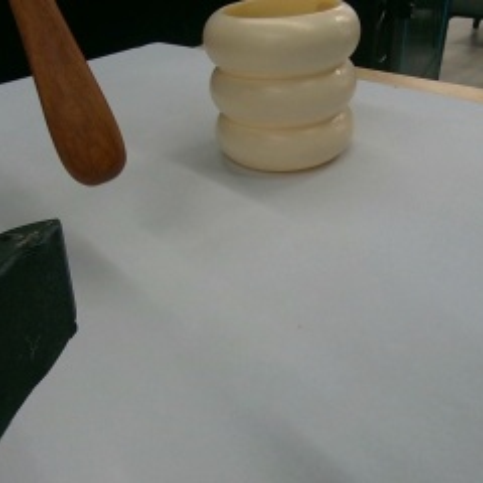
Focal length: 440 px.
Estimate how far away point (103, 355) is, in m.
0.190
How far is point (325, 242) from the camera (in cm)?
24.3
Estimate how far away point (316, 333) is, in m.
0.192
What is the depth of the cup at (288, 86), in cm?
29.1
